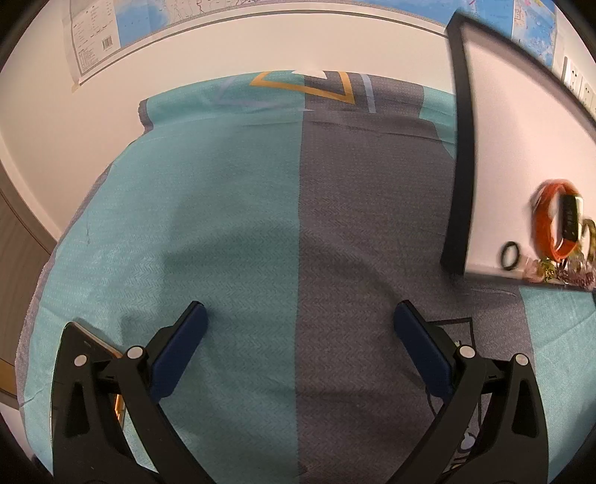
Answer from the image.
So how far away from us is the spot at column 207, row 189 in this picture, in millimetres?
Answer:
168 mm, roughly.
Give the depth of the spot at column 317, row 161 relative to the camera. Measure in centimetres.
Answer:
The camera is 18.4 cm from the spot at column 317, row 161.
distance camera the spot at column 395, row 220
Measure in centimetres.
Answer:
Looks like 14.6 cm.
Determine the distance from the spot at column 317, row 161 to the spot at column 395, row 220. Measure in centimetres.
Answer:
It comes to 8.2 cm.
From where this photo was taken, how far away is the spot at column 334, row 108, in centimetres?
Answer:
Roughly 27.9 cm.
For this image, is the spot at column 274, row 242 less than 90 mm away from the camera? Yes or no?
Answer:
no
